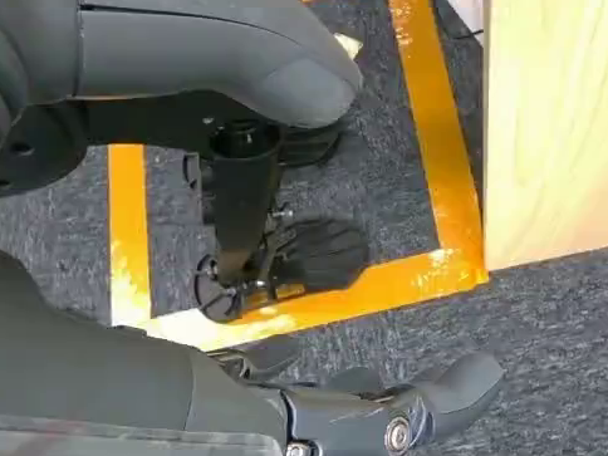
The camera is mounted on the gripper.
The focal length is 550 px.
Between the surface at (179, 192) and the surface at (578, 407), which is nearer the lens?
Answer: The surface at (578, 407).
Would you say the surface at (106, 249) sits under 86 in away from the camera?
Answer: Yes.
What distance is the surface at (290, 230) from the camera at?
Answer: 37.1 in.
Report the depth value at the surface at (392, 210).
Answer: 36.6 in.
